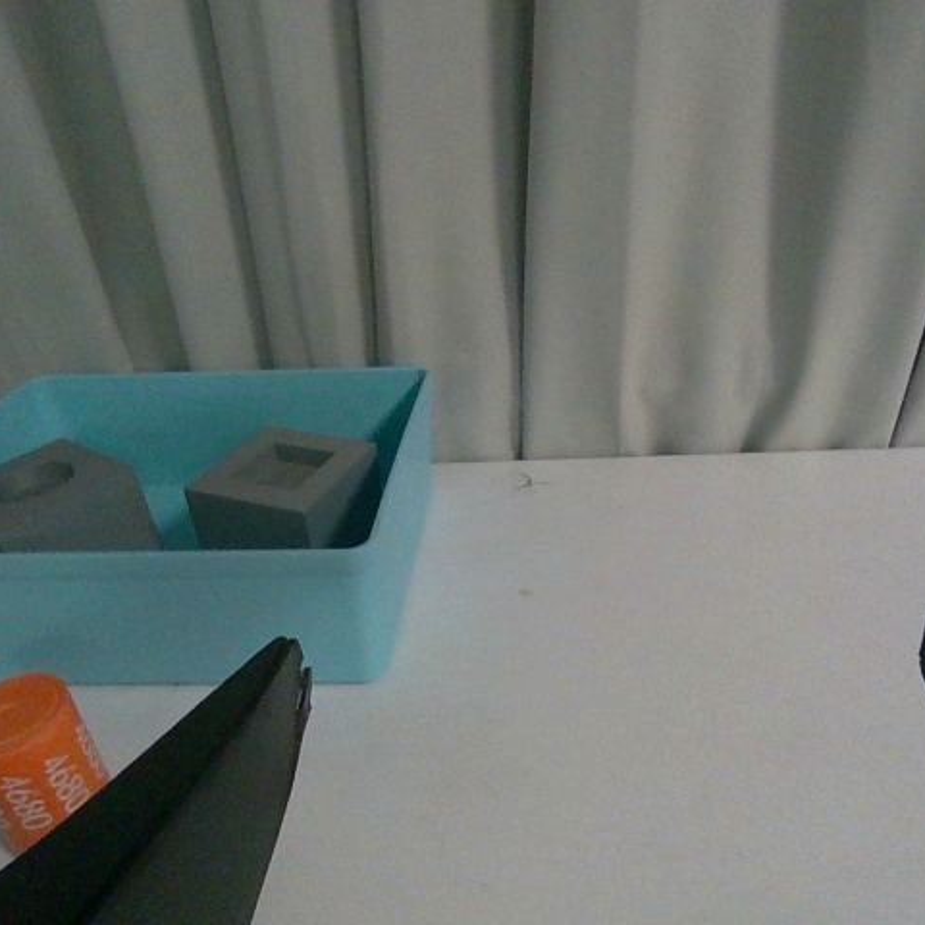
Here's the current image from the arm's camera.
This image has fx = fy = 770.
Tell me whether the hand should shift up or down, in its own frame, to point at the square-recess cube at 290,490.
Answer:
Down
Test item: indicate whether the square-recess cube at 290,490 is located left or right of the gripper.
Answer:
Left
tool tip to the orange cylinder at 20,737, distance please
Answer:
Roughly 12.8in
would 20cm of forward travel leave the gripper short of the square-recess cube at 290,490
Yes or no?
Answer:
Yes
